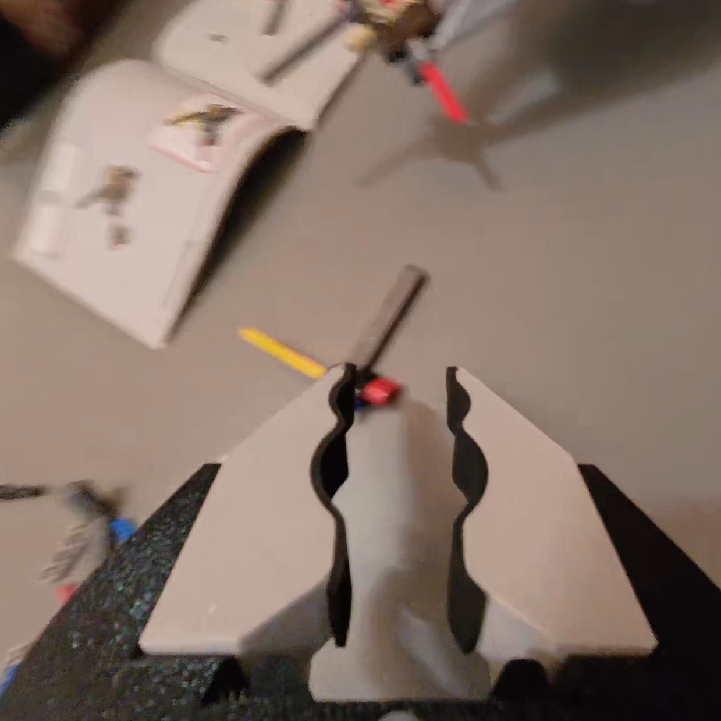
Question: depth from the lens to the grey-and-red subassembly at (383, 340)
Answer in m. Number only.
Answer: 0.202

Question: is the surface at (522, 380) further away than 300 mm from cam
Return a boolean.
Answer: false

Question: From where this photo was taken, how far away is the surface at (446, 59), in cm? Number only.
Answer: 24.5

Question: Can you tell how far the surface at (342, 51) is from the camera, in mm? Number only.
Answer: 259

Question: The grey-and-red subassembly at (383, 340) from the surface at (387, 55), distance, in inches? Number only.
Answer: 3.9

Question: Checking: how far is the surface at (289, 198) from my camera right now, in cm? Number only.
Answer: 23.9

